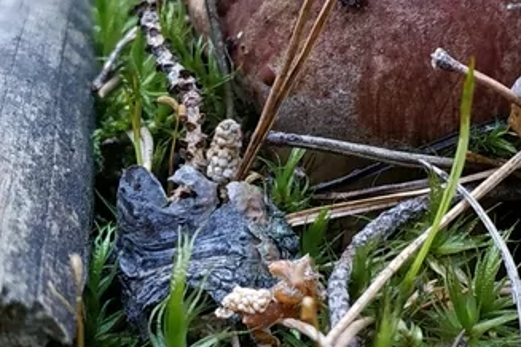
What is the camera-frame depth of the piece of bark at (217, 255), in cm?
22.5
